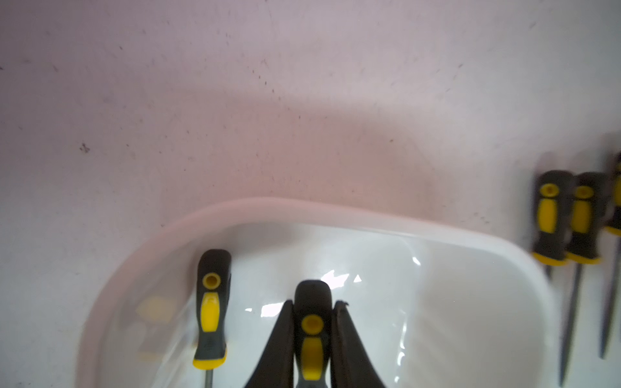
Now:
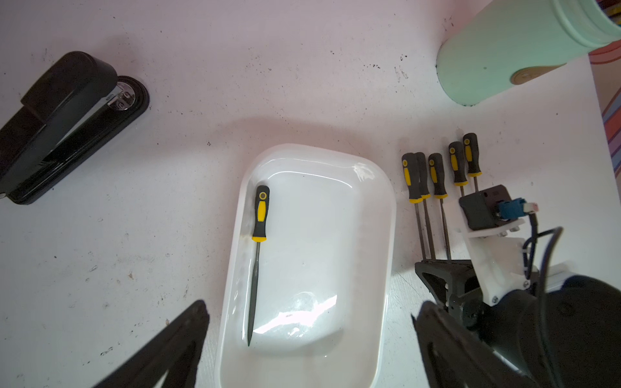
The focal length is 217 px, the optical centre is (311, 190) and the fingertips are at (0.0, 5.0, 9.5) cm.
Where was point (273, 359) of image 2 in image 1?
out of view
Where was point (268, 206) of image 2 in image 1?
[227, 296]
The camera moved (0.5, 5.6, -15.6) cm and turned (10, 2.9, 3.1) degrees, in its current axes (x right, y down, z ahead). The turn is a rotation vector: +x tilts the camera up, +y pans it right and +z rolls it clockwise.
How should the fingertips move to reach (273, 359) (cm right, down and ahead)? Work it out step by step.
Same point in image 1: out of view, so can't triangulate
Estimated depth ≈ 25.3 cm
Right of the camera ≈ -4.5 cm
Down from the camera ≈ 18.4 cm
Offset = (right, down, depth) − fingertips = (-4.5, 18.4, 25.3) − (0.0, 5.0, 9.5) = (-4.5, 13.4, 15.8) cm
Between the fingers? no
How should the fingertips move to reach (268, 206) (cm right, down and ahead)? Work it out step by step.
Same point in image 1: (227, 296)
Lens distortion: small
With the camera's turn undone = (227, 296) rotated by (-10, -2.9, -3.1) degrees = (211, 357)
Parallax in y = 357 − 206 = 151 px
Pixels from centre = 357 − 190 = 167 px
Depth = (focal length × move down − pixels from centre × move ahead) / parallax = (217 × 5.6 − 167 × (-15.6)) / 151 = (1215.2 − (-2605.2)) / 151 = 3820.4 / 151 = 25.3 cm
Right of the camera ≈ -5.1 cm
Down from the camera ≈ 1.7 cm
Offset = (right, down, depth) − fingertips = (-5.1, 1.7, 25.3) − (0.0, 5.0, 9.5) = (-5.1, -3.3, 15.8) cm
Between the fingers? no
